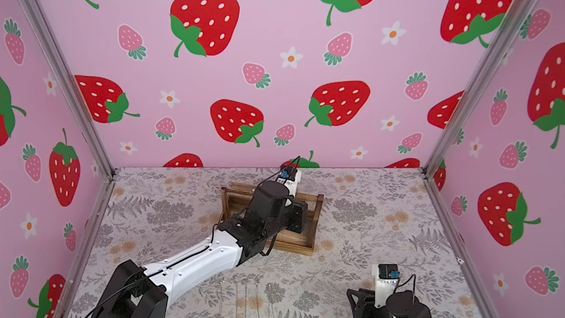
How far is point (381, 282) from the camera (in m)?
0.711
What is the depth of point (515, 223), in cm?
87.5
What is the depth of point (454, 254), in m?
1.039
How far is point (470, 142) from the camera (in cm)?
105.5
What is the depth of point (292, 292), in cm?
93.9
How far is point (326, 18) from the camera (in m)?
0.881
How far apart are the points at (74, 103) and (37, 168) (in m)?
0.259
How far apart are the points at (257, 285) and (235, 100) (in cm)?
57.2
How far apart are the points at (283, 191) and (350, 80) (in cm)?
55.5
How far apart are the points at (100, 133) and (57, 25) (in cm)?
34.8
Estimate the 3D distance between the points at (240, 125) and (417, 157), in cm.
66.0
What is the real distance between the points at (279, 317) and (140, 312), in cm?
51.3
